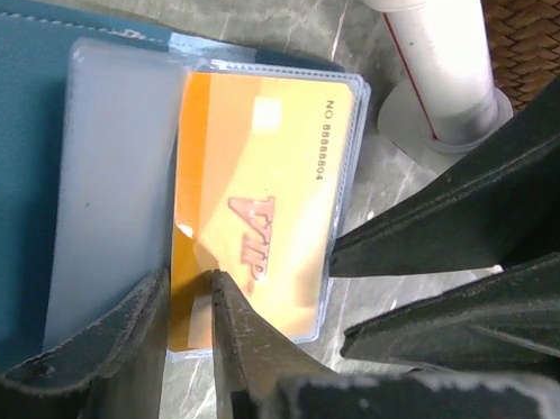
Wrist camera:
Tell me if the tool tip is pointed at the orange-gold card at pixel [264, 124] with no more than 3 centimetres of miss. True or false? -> False.
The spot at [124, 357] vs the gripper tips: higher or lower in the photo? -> Lower.
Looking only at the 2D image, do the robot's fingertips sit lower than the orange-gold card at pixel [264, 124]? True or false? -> True.
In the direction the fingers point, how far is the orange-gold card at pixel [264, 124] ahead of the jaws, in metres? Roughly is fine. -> 0.03 metres forward.
